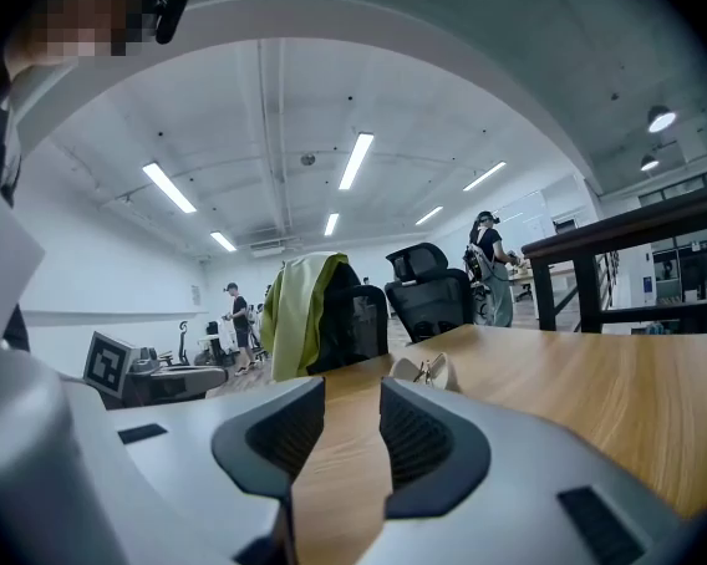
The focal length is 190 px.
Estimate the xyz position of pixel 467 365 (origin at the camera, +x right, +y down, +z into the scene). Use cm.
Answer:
(28.4, 20.6, 40.3)

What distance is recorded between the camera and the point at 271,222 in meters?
4.887

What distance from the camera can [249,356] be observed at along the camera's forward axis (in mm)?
3611

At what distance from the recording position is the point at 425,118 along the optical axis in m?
2.614

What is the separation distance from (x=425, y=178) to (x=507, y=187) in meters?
2.148

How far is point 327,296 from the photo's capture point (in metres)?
0.668

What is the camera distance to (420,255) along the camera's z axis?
0.877 m

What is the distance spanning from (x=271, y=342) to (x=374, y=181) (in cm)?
470.0

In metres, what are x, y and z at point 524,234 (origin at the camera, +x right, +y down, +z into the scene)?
(3.930, -1.126, 3.374)

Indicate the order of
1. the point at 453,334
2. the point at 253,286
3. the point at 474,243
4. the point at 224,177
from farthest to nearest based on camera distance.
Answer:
the point at 253,286 > the point at 224,177 > the point at 474,243 > the point at 453,334

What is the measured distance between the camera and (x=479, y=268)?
5.904 feet

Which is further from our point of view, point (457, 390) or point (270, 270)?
point (270, 270)

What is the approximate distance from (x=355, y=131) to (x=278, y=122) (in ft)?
4.414

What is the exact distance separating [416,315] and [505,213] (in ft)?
15.535

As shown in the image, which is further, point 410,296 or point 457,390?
point 410,296

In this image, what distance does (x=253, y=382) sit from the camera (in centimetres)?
257.6

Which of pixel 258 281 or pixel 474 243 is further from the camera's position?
pixel 258 281

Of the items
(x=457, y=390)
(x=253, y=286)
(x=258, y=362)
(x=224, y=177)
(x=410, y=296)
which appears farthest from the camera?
(x=253, y=286)

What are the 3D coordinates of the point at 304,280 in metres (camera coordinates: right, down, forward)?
(-0.170, -0.007, 0.637)

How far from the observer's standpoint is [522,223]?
3.401 meters

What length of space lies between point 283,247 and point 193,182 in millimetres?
3006

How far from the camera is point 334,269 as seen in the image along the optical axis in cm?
67.2

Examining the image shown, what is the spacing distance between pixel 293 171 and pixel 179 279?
13.377 ft
